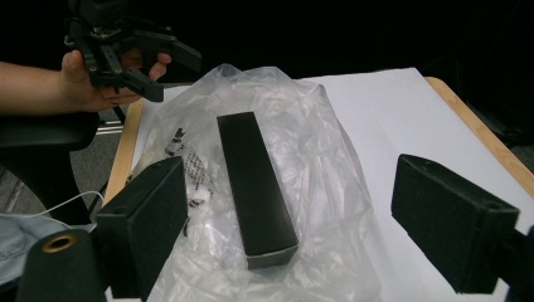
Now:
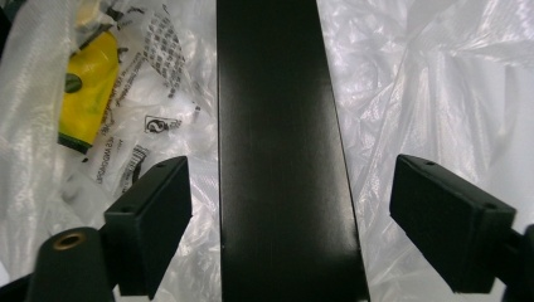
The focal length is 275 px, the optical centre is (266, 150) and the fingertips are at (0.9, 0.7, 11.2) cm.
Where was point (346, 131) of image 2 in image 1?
[288, 194]
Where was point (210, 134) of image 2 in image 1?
[221, 204]
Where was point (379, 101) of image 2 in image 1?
[300, 178]
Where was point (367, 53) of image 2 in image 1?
[292, 157]
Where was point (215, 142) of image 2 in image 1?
[224, 207]
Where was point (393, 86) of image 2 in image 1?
[304, 170]
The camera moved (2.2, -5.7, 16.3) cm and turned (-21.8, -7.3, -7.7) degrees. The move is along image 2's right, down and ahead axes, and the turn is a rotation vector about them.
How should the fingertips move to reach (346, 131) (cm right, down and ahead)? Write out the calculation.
In image 1: (288, 194)
Lens distortion: small
With the camera's turn undone = (288, 194) rotated by (21.8, 7.3, 7.7) degrees = (325, 93)
Disparity in y = 93 - 131 = -38 px
Pixels from centre = 93 - 150 = -57 px
Depth = (focal length * move down - pixels from centre * move ahead) / disparity = (275 * (-5.7) - (-57) * 16.3) / (-38) = (-1567.5 - (-929.1)) / (-38) = -638.4 / (-38) = 16.8 cm
Right of the camera = (x - centre x) * depth / focal length = (346 - 266) * 16.8 / 275 = 4.9 cm
Down from the camera = (y - centre y) * depth / focal length = (131 - 150) * 16.8 / 275 = -1.2 cm
Offset = (right, down, depth) - fingertips = (4.9, -1.2, 16.8) - (0.9, 0.7, 11.2) = (4.0, -1.9, 5.6) cm
If I closed now, would that point be between the fingertips? no
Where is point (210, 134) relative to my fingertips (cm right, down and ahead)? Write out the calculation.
In image 1: (221, 204)
Lens distortion: small
With the camera's turn undone = (221, 204) rotated by (21.8, 7.3, 7.7) degrees = (257, 94)
Disparity in x = 257 - 210 = 47 px
Pixels from centre = 257 - 266 = -9 px
Depth = (focal length * move right - pixels from centre * move ahead) / disparity = (275 * 2.2 - (-9) * 16.3) / 47 = (605 - (-146.7)) / 47 = 751.7 / 47 = 16.0 cm
Right of the camera = (x - centre x) * depth / focal length = (210 - 266) * 16.0 / 275 = -3.3 cm
Down from the camera = (y - centre y) * depth / focal length = (134 - 150) * 16.0 / 275 = -0.9 cm
Offset = (right, down, depth) - fingertips = (-3.3, -0.9, 16.0) - (0.9, 0.7, 11.2) = (-4.2, -1.6, 4.8) cm
If I closed now, would that point be between the fingertips? no
